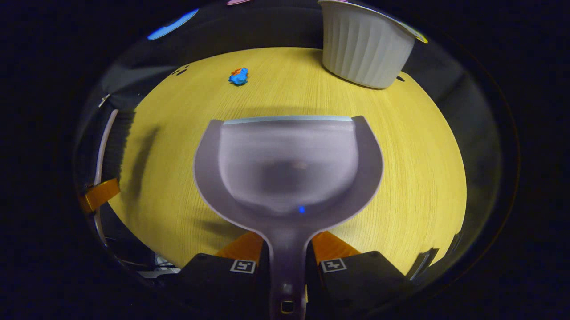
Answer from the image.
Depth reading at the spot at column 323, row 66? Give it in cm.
26.9 cm
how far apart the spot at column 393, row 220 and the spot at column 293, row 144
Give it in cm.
17.4 cm
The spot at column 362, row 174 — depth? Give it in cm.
14.0 cm
